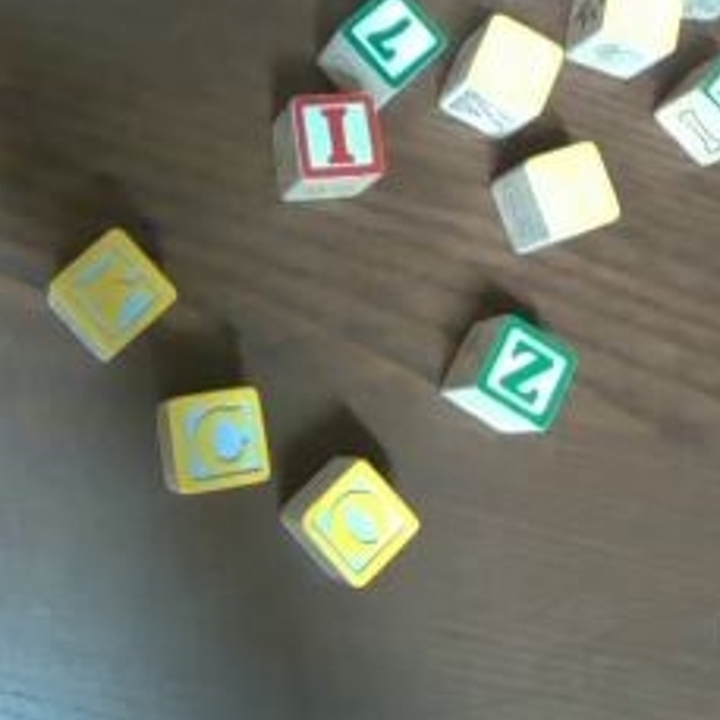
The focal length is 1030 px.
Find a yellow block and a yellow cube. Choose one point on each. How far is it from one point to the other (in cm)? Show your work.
Yellow block: at (209, 426), depth ≈ 32.3 cm
Yellow cube: at (111, 297), depth ≈ 32.5 cm
Difference in the image plane ≈ 5.1 cm
Depth difference = 32.5 − 32.3 = 0.2 cm
Total distance = √(difference in the image plane² + depth difference²) = √(5.1² + 0.2²) = 5.1 cm
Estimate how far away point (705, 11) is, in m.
0.413
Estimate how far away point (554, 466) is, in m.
0.375
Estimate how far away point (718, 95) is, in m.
0.382
